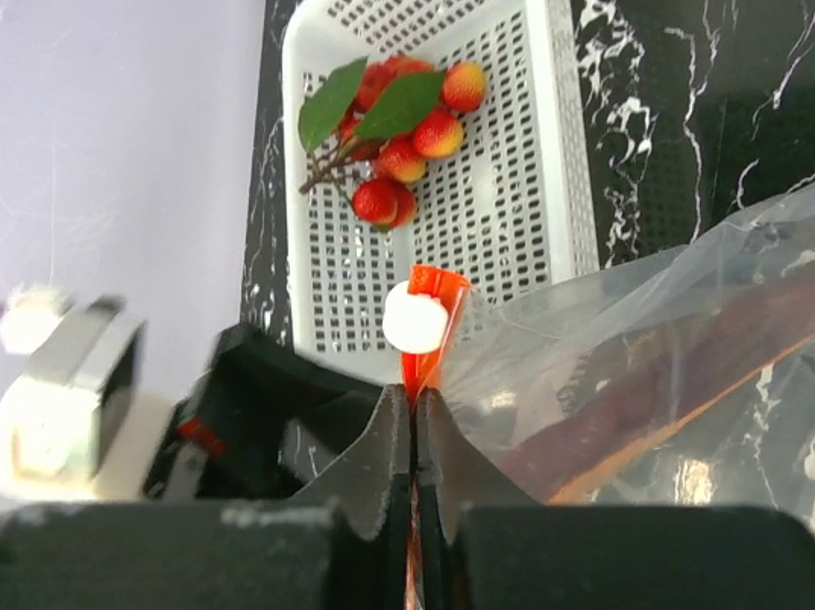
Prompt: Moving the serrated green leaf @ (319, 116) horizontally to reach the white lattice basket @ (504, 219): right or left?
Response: right

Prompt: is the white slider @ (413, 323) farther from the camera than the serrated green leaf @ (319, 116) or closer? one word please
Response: closer

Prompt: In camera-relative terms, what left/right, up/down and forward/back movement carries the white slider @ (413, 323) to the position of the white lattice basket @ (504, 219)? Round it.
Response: right 7 cm, up 8 cm, forward 33 cm

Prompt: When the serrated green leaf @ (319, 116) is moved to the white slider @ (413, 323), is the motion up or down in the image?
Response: down

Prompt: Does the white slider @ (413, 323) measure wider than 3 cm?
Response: no

